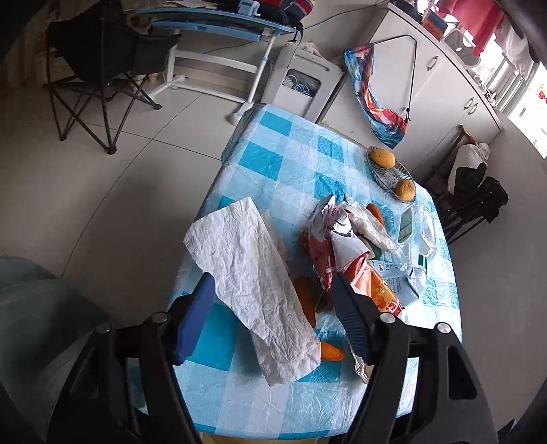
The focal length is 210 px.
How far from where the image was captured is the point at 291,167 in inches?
11.71

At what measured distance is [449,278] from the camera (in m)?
0.31

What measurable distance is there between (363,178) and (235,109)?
1035mm

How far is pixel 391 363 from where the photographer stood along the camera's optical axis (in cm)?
4.8

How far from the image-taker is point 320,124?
117.9cm

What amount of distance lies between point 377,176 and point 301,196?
191mm

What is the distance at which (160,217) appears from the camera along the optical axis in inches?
25.00

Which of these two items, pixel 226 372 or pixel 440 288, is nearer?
pixel 226 372

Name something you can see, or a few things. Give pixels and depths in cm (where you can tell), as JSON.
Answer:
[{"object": "long crumpled white paper bag", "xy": [253, 287], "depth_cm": 16.9}, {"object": "worktop", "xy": [274, 161], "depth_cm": 29.0}, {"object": "blue-and-white milk carton", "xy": [400, 280], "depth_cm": 20.3}, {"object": "clear plastic bottle", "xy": [419, 229]}, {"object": "orange-and-red snack wrapper", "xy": [362, 280], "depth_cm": 15.8}]

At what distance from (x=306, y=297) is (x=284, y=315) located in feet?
0.10

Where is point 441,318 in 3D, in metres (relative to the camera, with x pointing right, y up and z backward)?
(0.295, -0.168, -0.248)

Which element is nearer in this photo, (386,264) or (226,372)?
(226,372)

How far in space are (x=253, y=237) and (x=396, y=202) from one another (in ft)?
1.05

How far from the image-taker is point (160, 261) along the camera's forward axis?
56.4cm

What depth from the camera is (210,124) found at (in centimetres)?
96.9

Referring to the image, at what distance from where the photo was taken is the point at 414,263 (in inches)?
9.03

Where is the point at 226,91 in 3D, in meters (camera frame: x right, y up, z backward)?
(-0.307, 0.876, -1.192)

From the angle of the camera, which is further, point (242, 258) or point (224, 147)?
point (224, 147)
